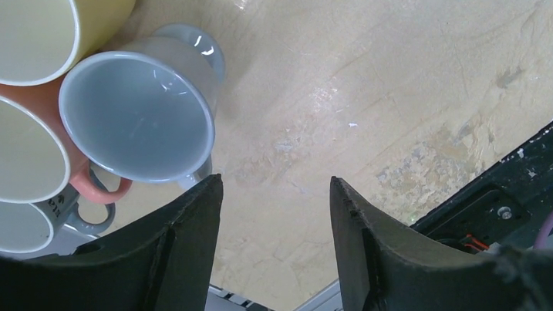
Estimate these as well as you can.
Is the gripper's horizontal pixel coordinate smaller or larger than the pale grey footed cup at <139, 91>'s, when x is measured from the right edge of the camera image? Answer in JSON.
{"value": "smaller"}

In a top-to-bottom list of what's in the photo, would the pink mug at <23, 160> be placed after the yellow mug at <19, 46>? Answer in JSON.
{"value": "yes"}

An arrow in the image starts at the pale grey footed cup and ends at the pink mug at <23, 160>. Ignoring vertical movement, which way does it point, right or left? Answer in JSON.
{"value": "left"}

When handing tools across in bottom-to-top image order, which of the pale grey footed cup or the pink mug at <23, 160> passes over last? Answer in JSON.
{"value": "the pale grey footed cup"}

Should a centred tool travel towards or away from the right side of the frame to grab the yellow mug at <19, 46>? Answer in JSON.
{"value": "away from"}

